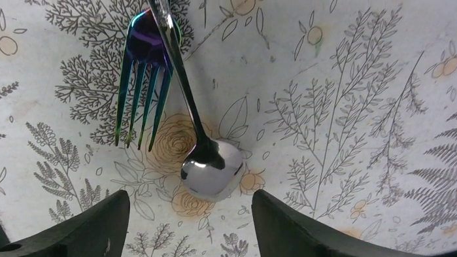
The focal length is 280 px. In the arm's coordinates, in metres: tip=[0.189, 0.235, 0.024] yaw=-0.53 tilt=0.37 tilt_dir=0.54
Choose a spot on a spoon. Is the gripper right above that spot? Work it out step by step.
Spoon: at (212, 163)
Spot straight below the gripper: (184, 176)
Offset right in the image ≈ 0.016 m
Offset up in the image ≈ 0.009 m
Image right, in the arm's axes = (cos(yaw), sin(yaw)) = (cos(-0.53), sin(-0.53)) = (0.863, -0.506)
Image up, in the arm's axes = (-sin(yaw), cos(yaw)) = (0.506, 0.863)
Move = offset right × image right + offset up × image up = 0.016 × (0.863, -0.506) + 0.009 × (0.506, 0.863) = (0.018, 0.000) m
New position = tip + move = (0.189, 0.235) + (0.018, 0.000) = (0.207, 0.235) m
Length of the move = √(0.018² + 0.000²) = 0.018 m
Lined up (within 0.02 m)? 0.018 < 0.02, so yes
